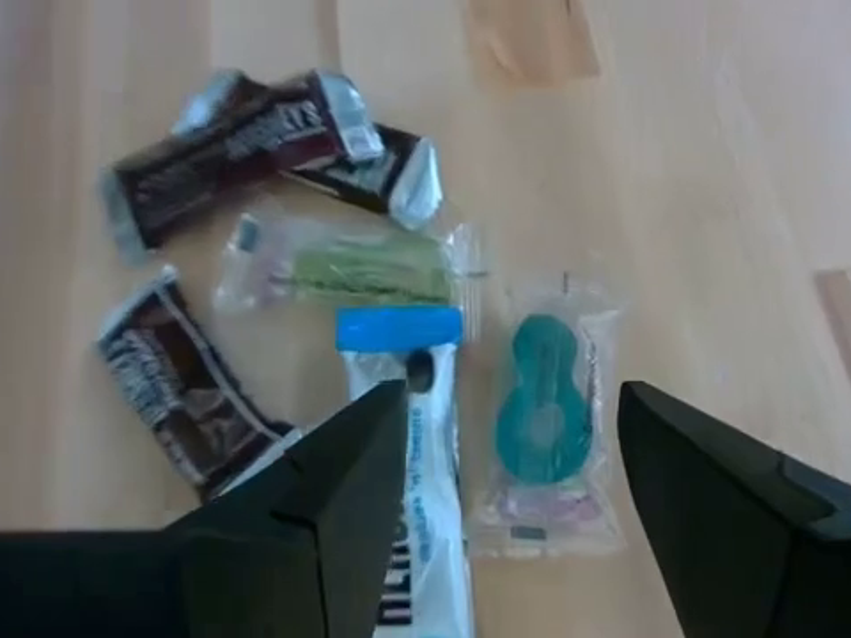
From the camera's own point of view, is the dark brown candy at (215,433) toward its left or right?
left

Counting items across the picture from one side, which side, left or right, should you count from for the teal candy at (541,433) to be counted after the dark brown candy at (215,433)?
left

